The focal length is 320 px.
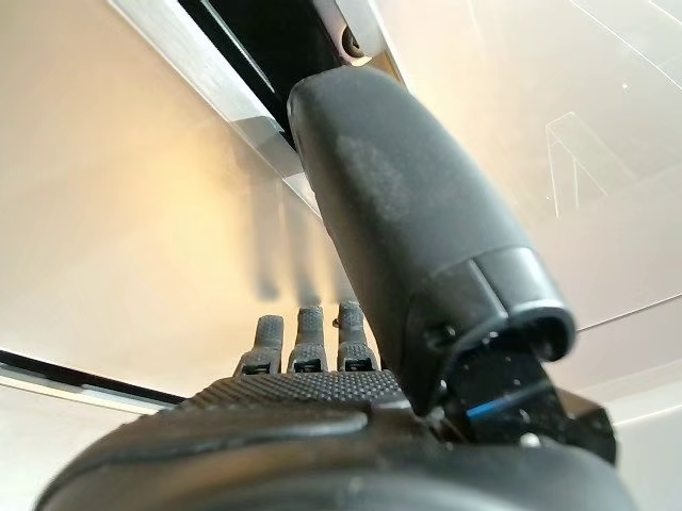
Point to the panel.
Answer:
(118, 225)

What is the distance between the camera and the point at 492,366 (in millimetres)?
53
